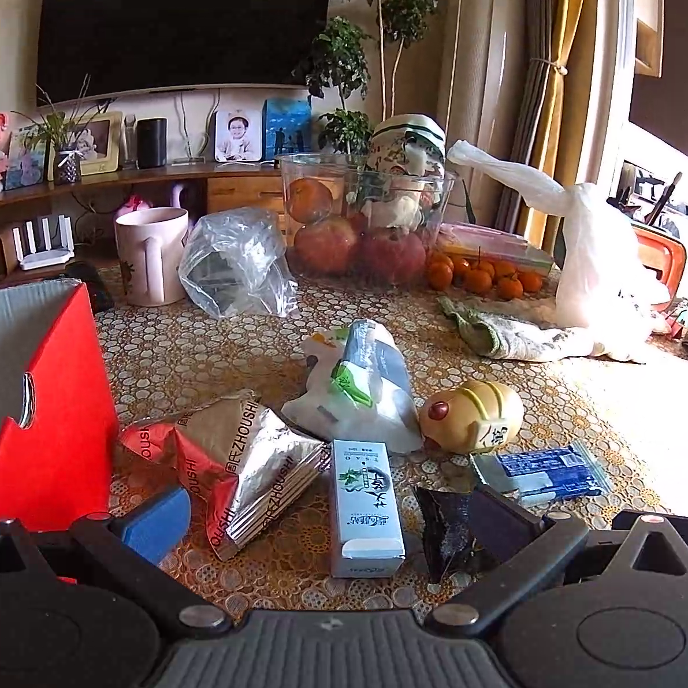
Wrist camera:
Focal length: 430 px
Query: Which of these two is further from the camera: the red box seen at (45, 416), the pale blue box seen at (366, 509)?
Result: The pale blue box lies farther out.
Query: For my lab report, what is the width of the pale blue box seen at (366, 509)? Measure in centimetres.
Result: Best guess: 3.3 cm.
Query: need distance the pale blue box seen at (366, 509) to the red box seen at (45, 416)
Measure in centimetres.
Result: My estimate is 15.1 cm.
